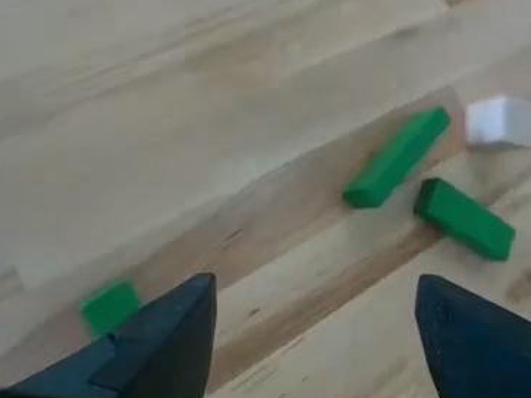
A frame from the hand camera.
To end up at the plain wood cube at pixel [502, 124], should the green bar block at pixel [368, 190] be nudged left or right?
right
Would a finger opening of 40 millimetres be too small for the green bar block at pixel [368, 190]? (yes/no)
No.
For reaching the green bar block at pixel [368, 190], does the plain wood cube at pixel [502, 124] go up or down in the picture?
down
